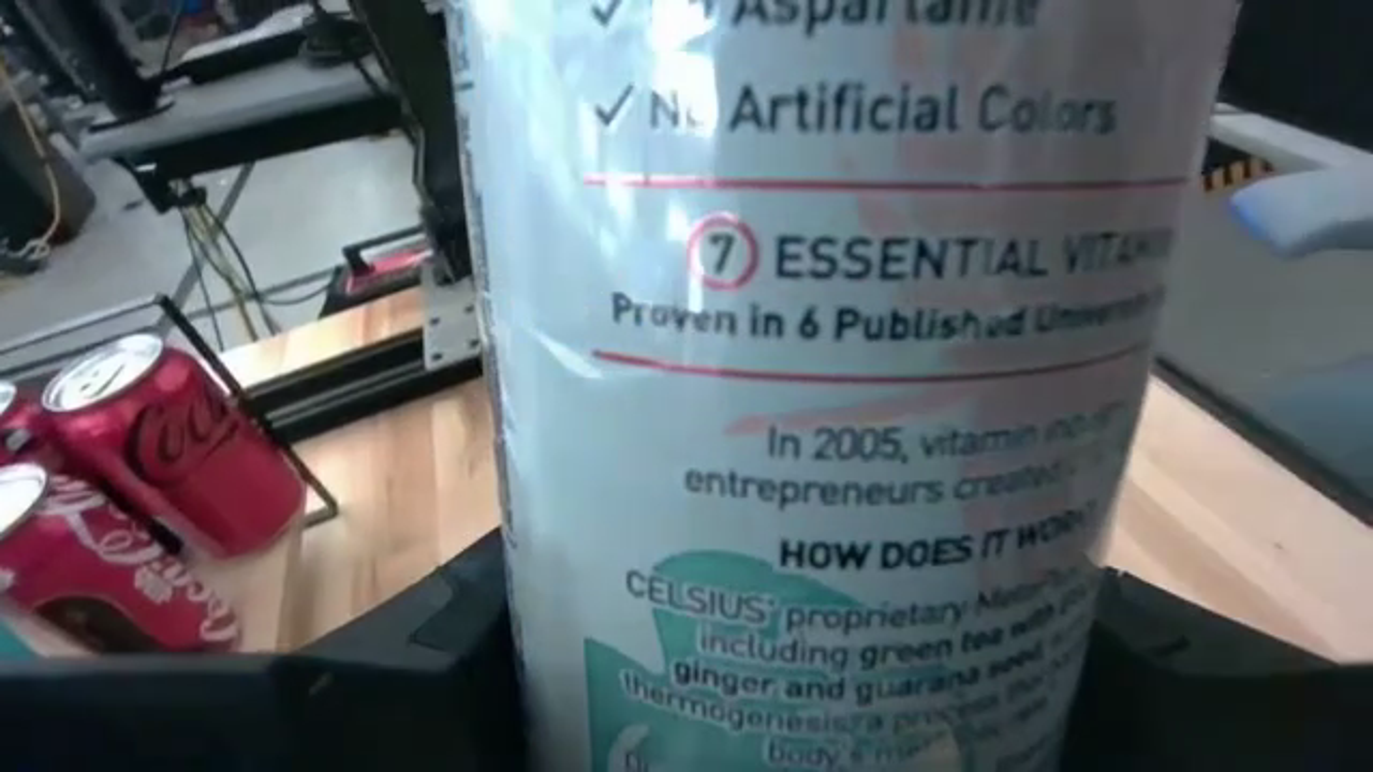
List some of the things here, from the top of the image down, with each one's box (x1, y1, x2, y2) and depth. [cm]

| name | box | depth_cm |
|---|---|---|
| red Coca-Cola can | [43, 335, 305, 558] | 32.6 |
| red Coca-Cola can | [0, 382, 64, 470] | 32.2 |
| red Coca-Cola can | [0, 463, 238, 652] | 27.0 |

